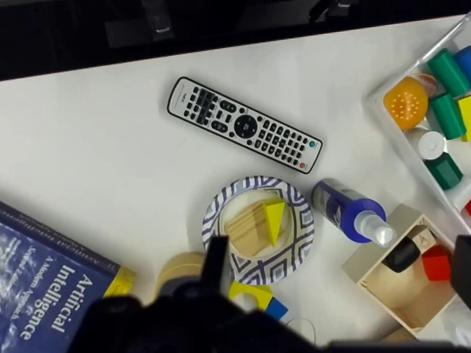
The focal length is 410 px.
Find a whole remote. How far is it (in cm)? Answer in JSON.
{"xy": [245, 125], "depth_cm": 54.0}
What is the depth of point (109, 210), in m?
0.548
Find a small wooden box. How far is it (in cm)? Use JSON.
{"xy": [408, 281], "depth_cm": 64.3}
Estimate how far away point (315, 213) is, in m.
0.601
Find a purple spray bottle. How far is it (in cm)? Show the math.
Location: (346, 209)
Edges: (343, 233), (362, 195)
Size in pixels = √((362 - 343)² + (233 - 195)²) = 42 px
Actual size ≈ 4.9 cm
Depth = focal length · actual size / size in pixels = 410 · 4.9 / 42 = 47.8 cm
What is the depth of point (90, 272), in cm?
50.3
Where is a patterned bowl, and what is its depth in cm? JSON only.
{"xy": [258, 183], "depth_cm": 54.6}
